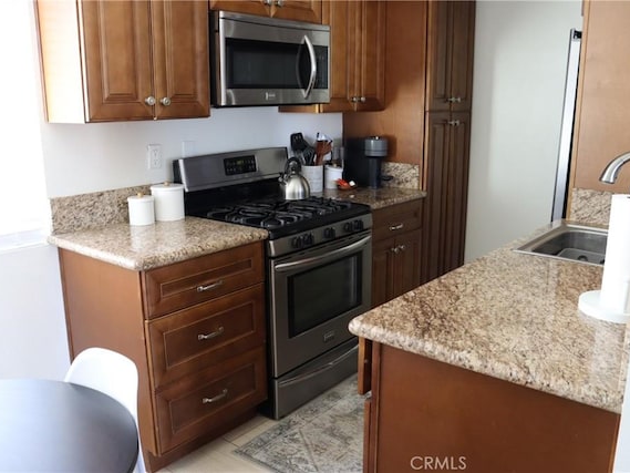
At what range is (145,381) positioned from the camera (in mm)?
2239

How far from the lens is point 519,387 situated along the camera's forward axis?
129cm

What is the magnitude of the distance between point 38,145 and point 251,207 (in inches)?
39.9

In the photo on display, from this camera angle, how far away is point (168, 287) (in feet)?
7.28

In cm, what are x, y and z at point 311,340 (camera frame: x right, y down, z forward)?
(-2, 51, 286)

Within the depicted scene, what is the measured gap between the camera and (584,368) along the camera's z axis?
4.01 feet

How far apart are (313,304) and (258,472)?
813 mm

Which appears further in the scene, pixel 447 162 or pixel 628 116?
pixel 447 162

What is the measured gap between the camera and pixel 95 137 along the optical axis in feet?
8.44

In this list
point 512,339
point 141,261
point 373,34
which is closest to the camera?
point 512,339

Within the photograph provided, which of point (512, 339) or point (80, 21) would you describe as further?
point (80, 21)

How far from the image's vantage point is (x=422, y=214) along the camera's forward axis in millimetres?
3670

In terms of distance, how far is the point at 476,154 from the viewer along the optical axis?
4104 mm

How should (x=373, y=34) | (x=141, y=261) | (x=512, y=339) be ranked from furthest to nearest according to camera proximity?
(x=373, y=34) > (x=141, y=261) > (x=512, y=339)

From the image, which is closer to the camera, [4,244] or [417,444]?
[417,444]

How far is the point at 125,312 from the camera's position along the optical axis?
2243mm

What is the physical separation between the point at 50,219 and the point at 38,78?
57 centimetres

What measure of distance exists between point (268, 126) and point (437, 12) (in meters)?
1.22

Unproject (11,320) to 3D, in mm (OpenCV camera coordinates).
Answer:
(-1224, 339, 2384)

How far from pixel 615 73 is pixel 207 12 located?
1679 mm

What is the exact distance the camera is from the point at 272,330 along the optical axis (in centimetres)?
265

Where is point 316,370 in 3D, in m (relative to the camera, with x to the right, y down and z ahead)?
(0.01, 0.67, 2.92)

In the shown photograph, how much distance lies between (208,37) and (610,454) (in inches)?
85.6
